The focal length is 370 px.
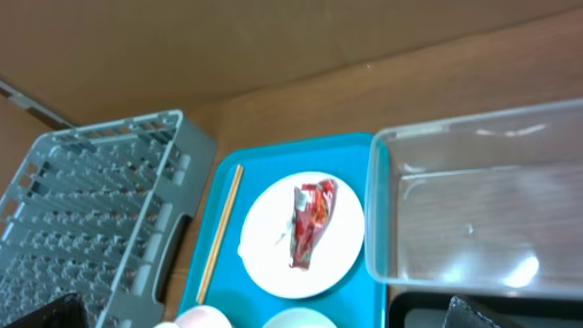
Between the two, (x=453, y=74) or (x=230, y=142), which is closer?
(x=453, y=74)

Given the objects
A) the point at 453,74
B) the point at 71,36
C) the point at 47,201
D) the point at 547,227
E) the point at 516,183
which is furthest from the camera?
the point at 47,201

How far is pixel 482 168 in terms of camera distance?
1.597ft

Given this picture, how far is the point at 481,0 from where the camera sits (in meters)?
0.557

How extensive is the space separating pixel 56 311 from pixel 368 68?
0.653 m

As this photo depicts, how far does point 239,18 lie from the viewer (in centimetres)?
62.0

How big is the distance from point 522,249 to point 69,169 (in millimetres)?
885

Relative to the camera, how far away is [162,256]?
58.7cm

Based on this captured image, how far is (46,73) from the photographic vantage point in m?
0.782

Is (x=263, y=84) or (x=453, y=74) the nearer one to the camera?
(x=453, y=74)

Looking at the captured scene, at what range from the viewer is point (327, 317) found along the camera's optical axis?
46.8 centimetres

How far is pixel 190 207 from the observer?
650mm

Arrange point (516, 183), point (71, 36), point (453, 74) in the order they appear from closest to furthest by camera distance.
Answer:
point (516, 183), point (453, 74), point (71, 36)

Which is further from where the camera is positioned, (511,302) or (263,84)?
(263,84)

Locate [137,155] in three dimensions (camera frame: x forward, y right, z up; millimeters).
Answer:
(767, -326, 17)

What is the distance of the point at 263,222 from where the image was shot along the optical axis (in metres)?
0.572

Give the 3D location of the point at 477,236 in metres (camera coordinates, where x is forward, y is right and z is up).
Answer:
(0.448, 0.217, -0.085)

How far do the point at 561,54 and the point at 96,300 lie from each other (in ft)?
2.667

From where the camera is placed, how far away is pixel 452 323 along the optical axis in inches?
3.66

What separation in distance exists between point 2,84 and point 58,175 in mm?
250

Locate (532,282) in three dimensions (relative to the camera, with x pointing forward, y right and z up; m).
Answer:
(0.401, 0.251, -0.124)

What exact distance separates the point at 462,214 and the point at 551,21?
0.327 metres

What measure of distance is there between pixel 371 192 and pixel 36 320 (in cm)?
37.9
